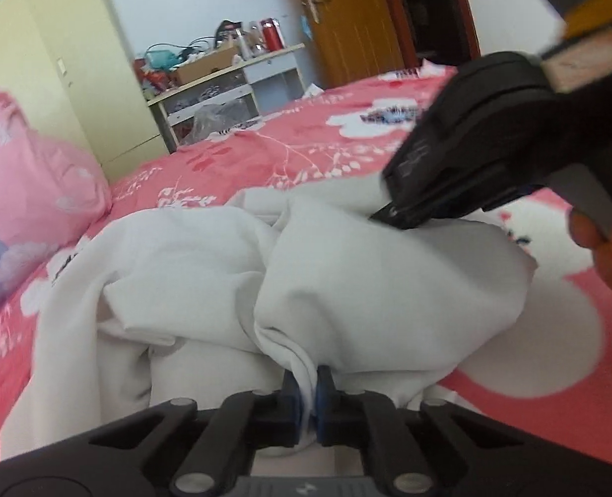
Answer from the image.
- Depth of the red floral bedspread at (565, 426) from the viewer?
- 11.8 centimeters
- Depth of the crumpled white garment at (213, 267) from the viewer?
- 16.6 centimeters
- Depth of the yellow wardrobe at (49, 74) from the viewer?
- 134.7 centimeters
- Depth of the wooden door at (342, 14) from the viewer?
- 181.3 centimeters
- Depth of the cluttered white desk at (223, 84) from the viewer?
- 174.7 centimeters
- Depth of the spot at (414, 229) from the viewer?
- 15.0 centimeters
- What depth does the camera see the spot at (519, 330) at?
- 17.2 centimeters
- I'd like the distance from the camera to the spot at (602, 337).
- 14.5 centimeters
